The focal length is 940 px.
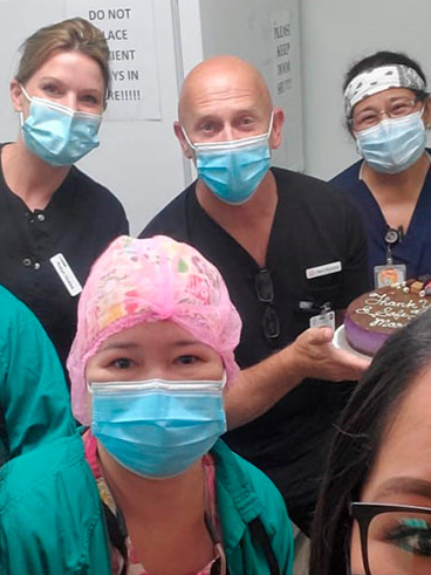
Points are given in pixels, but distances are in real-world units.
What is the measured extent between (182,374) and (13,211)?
0.90 meters

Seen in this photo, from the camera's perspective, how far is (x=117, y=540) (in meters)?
1.30

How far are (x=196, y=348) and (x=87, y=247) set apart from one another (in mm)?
842

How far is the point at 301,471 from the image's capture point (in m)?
1.99

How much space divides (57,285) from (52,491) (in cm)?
86

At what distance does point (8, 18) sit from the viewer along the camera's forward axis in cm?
307

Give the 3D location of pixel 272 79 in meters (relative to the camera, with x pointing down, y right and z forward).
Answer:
(-0.73, 0.20, 3.36)

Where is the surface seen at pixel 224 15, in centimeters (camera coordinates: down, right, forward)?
(-85, 3, 303)

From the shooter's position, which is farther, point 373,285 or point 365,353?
point 373,285

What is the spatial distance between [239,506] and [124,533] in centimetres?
21

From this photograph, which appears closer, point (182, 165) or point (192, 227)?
point (192, 227)

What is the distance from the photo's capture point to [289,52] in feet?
11.5

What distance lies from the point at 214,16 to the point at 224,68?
2.91ft

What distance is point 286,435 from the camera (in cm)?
200

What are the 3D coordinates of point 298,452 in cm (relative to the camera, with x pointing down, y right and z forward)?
(36, 18, 200)

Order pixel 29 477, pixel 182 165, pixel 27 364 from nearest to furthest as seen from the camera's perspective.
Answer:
pixel 29 477, pixel 27 364, pixel 182 165

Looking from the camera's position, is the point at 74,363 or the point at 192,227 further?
the point at 192,227

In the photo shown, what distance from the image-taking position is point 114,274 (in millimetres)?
1413

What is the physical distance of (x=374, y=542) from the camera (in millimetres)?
743

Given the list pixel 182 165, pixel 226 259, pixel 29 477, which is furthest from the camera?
pixel 182 165

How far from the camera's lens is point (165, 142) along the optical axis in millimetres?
2994

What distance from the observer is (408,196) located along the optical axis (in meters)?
2.41

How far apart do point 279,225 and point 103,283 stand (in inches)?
29.2
